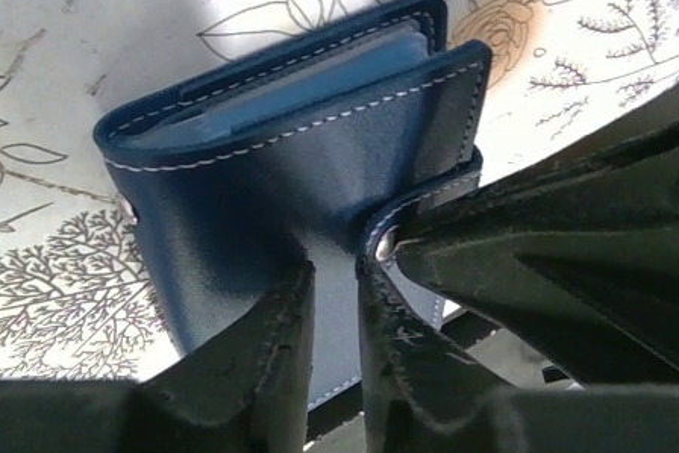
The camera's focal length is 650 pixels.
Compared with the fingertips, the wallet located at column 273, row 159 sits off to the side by 0.010 meters left.
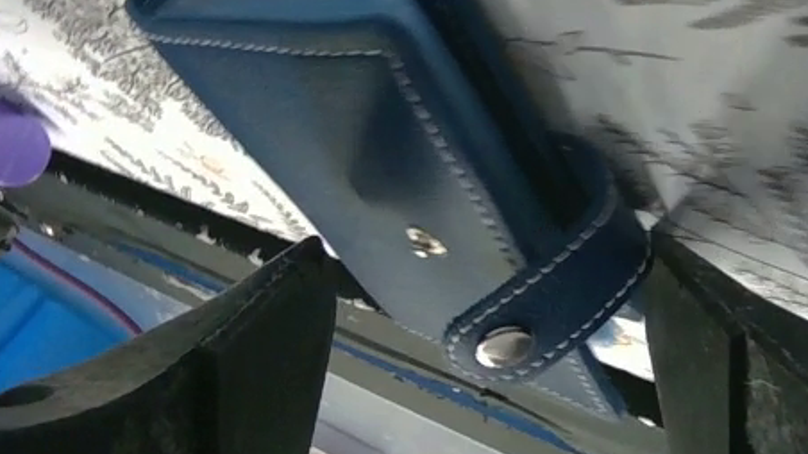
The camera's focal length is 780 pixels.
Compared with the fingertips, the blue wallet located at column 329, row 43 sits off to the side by 0.023 meters left.
